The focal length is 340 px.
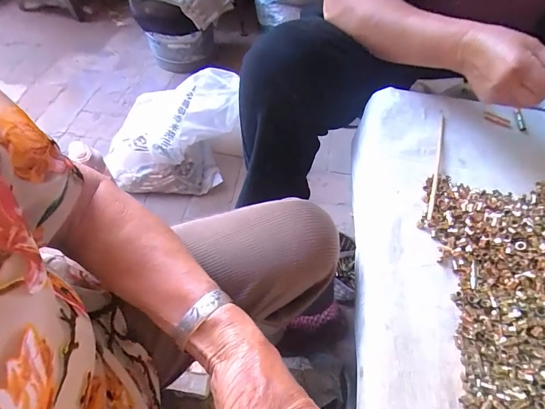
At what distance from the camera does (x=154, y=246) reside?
11.72 inches

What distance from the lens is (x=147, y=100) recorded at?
1.053 m

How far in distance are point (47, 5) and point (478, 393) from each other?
68.22 inches

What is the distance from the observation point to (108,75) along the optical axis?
1234 mm

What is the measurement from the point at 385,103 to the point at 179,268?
1.382 feet

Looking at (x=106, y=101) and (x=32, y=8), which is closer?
(x=106, y=101)

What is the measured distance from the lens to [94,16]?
1.307 metres

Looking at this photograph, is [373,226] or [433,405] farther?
[373,226]

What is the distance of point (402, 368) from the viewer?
0.327 m

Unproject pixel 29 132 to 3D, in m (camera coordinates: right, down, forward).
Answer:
(-0.173, -0.051, 0.244)

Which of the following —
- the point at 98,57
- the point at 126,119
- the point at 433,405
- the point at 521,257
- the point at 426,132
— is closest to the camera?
the point at 433,405

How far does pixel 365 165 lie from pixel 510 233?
19.5 centimetres

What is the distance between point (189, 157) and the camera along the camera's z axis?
3.005ft

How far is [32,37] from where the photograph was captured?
4.237ft

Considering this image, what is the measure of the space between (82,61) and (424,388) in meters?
1.429

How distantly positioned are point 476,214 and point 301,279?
22.3 cm

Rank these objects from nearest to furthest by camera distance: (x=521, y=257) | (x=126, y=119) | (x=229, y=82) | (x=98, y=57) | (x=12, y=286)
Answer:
(x=12, y=286)
(x=521, y=257)
(x=229, y=82)
(x=126, y=119)
(x=98, y=57)

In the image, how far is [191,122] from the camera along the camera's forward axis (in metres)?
0.934

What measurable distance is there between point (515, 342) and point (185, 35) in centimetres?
107.7

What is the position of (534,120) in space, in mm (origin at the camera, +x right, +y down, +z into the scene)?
(418, -134, 549)

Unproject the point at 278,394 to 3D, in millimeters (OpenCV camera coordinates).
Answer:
(4, 125, 227)

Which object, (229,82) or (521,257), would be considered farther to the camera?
(229,82)

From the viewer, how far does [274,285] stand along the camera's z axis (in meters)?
0.381
